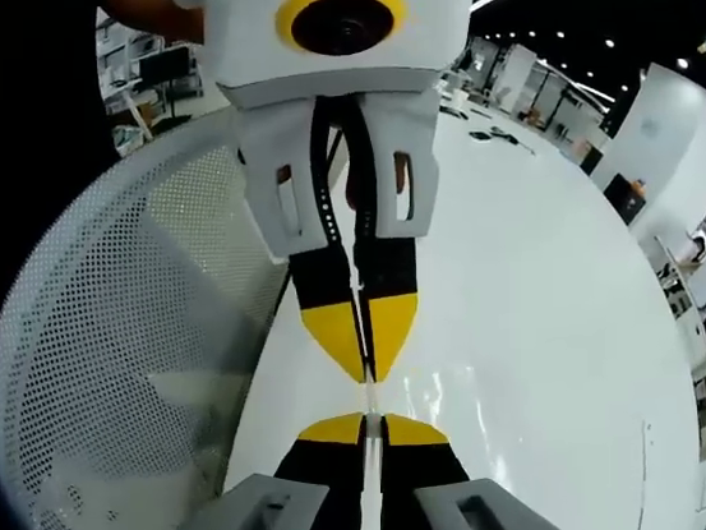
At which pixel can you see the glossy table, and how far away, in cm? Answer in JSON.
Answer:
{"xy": [536, 313], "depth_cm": 28.6}

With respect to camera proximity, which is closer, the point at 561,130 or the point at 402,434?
the point at 402,434

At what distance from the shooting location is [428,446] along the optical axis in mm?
75

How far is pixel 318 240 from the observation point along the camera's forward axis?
10.5cm

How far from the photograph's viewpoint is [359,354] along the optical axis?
12.0 cm

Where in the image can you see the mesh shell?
(128, 340)

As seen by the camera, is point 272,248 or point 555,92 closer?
point 272,248

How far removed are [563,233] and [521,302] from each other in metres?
0.313

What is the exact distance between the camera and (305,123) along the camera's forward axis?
8.6 cm

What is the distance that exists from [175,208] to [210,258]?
0.052 m

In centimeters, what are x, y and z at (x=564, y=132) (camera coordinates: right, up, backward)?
(452.1, 306.2, -397.6)

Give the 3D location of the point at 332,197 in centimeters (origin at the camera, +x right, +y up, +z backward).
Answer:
(-2.8, 9.1, -35.2)

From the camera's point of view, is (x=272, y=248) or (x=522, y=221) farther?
(x=522, y=221)

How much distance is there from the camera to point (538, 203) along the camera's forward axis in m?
0.506

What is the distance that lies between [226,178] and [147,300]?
12.4cm

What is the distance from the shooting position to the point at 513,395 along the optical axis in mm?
210

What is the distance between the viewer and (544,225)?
0.445 meters

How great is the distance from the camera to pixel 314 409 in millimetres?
182

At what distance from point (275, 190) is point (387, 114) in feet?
0.165
